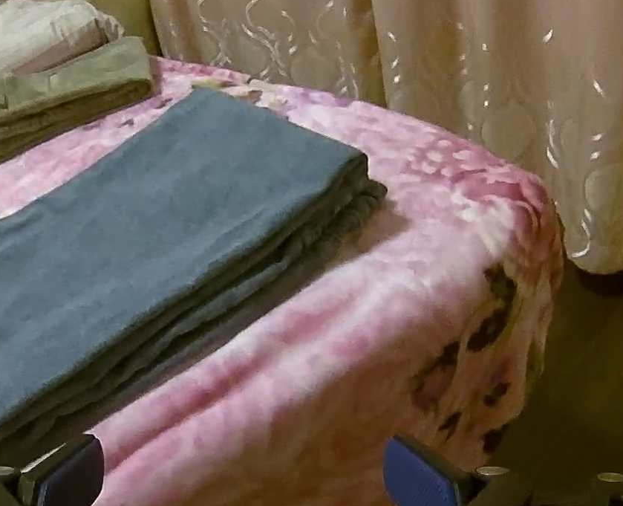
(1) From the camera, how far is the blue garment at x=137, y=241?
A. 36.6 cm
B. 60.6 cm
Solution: A. 36.6 cm
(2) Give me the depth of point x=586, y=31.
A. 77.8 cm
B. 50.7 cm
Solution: A. 77.8 cm
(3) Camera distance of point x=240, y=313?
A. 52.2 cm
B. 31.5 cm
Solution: B. 31.5 cm
